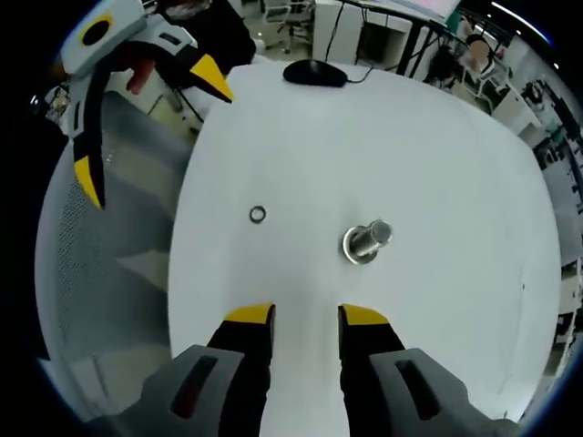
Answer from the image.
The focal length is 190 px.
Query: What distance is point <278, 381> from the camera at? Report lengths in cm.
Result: 14.7 cm
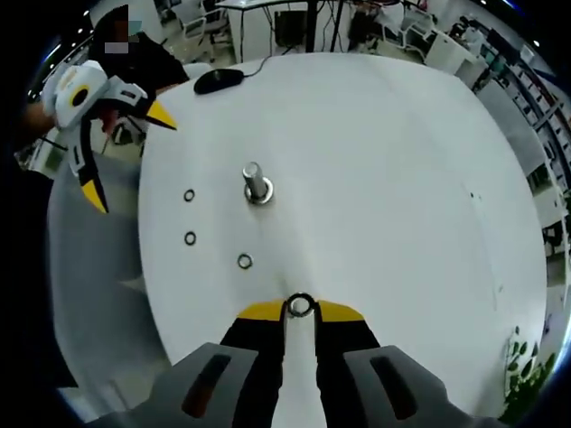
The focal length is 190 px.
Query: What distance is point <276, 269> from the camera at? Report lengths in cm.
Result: 21.7 cm
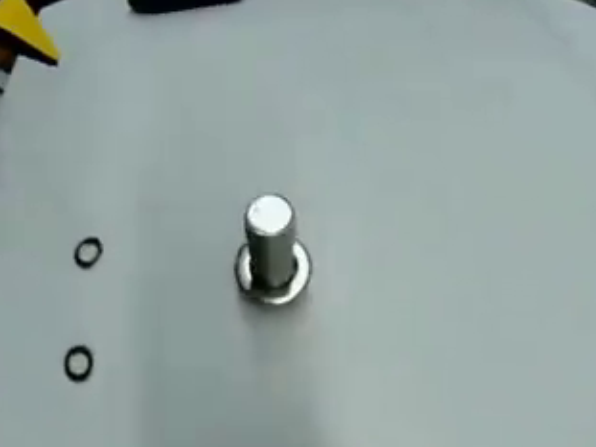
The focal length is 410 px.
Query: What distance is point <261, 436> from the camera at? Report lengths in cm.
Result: 16.6 cm
